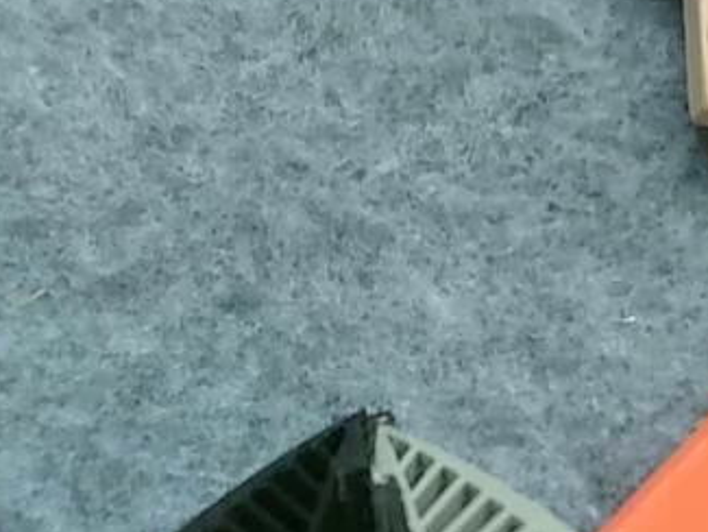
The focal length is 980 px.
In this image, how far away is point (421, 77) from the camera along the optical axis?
0.136 meters

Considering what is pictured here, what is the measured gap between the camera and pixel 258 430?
0.439ft

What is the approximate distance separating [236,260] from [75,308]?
23 mm

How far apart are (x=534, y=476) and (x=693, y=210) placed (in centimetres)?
4.1

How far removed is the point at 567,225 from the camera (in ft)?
0.430

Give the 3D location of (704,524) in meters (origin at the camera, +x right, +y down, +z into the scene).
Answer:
(0.043, 0.031, 0.116)

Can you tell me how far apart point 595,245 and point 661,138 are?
1.7cm

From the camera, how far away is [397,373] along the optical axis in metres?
0.132

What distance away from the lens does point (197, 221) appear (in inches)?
5.43

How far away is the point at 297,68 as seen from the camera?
0.454ft

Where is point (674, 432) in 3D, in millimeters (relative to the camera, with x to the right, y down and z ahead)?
(42, 22, 126)

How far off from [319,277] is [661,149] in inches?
1.95

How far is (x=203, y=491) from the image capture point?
5.27 inches

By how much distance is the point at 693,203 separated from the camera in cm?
12.9

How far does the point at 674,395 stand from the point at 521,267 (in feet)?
0.086

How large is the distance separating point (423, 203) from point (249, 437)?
0.130 feet

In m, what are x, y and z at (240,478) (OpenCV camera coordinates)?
(-0.015, 0.029, 0.133)

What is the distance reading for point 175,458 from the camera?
13.5 centimetres
